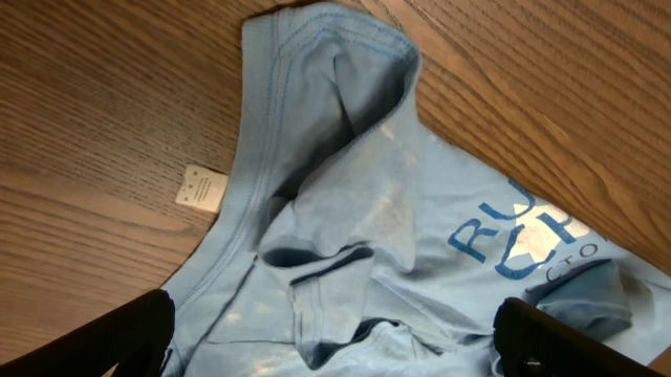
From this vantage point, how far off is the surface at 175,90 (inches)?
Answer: Looks like 6.3 in.
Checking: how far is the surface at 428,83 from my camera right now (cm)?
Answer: I'd say 18.0 cm.
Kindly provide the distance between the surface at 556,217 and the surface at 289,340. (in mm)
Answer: Just about 217 mm.
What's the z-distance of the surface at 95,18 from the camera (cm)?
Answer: 13.9 cm or so.
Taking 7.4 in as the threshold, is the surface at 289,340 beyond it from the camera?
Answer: yes
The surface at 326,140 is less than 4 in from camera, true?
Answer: no
